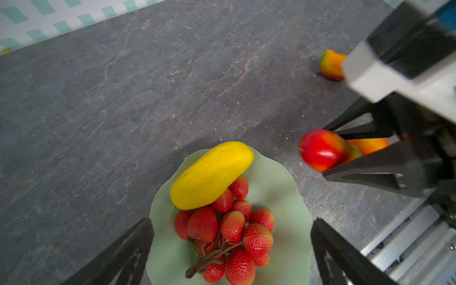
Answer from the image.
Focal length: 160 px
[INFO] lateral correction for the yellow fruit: left
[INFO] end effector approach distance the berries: 0.074 m
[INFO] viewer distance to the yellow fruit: 0.199 m
